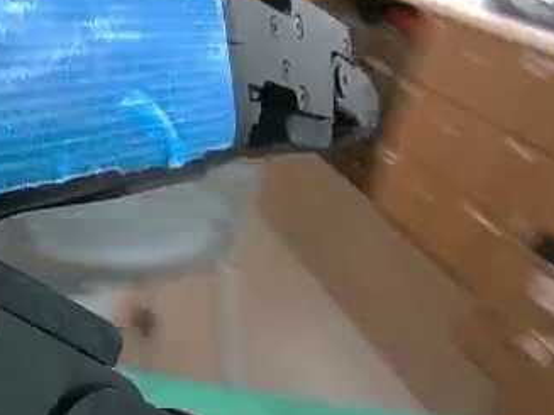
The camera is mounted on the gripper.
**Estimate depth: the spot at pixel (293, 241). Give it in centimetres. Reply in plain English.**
The distance between the lens and the spot at pixel (293, 241) is 236.8 centimetres.

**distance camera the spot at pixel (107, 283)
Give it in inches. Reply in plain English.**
In this image, the depth of the spot at pixel (107, 283) is roughly 43.2 inches.

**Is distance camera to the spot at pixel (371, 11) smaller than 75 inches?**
Nope

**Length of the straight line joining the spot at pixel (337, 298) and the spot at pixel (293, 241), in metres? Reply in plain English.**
The distance of the spot at pixel (337, 298) from the spot at pixel (293, 241) is about 0.382 metres.

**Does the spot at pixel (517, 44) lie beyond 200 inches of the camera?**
Nope

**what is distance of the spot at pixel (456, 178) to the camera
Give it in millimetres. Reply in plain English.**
In camera coordinates, the spot at pixel (456, 178) has a depth of 2361 millimetres.

